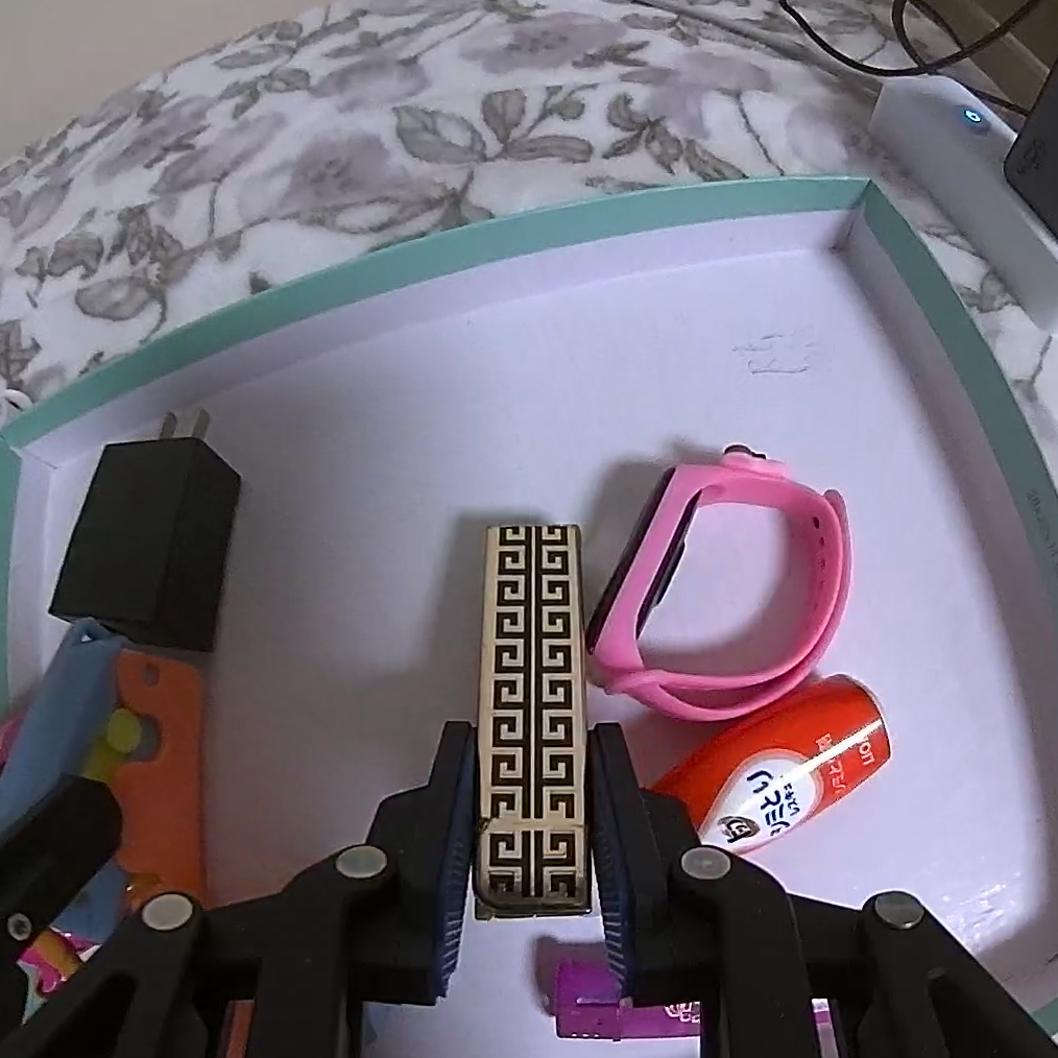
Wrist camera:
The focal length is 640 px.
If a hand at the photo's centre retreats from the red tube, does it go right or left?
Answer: left
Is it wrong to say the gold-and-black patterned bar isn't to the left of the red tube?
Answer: yes
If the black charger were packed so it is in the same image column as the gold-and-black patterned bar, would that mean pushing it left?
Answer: no
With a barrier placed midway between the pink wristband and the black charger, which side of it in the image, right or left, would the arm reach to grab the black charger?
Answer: left
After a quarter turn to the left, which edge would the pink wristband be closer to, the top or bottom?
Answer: top
